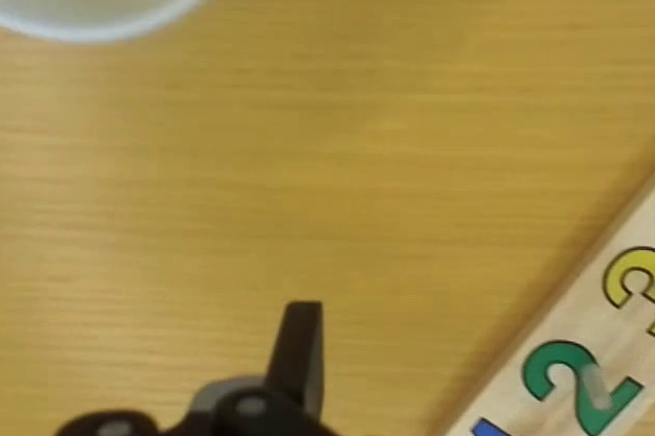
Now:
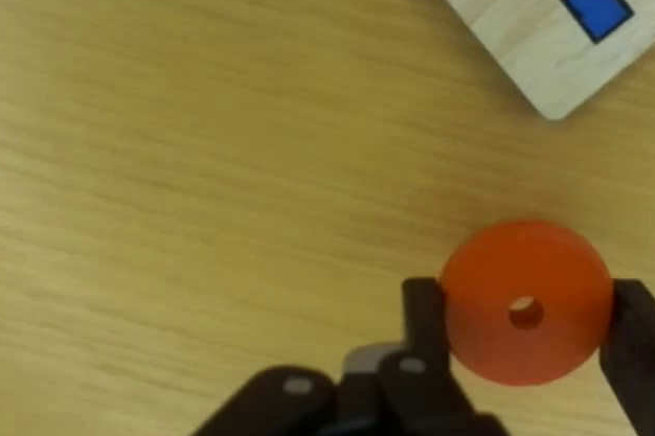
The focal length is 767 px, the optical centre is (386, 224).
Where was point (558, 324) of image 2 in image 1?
out of view
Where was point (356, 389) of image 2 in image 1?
on the gripper
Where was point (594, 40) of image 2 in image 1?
out of view
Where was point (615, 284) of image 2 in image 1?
on the gripper
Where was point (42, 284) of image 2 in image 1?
out of view
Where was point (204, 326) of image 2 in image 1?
out of view
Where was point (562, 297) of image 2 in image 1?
out of view
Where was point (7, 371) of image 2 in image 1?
out of view
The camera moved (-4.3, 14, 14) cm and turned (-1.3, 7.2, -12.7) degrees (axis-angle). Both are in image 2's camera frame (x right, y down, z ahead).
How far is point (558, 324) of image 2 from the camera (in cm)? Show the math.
In image 1: out of view, so can't triangulate
Depth ≈ 15.8 cm
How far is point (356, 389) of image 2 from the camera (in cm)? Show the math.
In image 1: it moves with the camera, so can't triangulate
Depth ≈ 12.8 cm
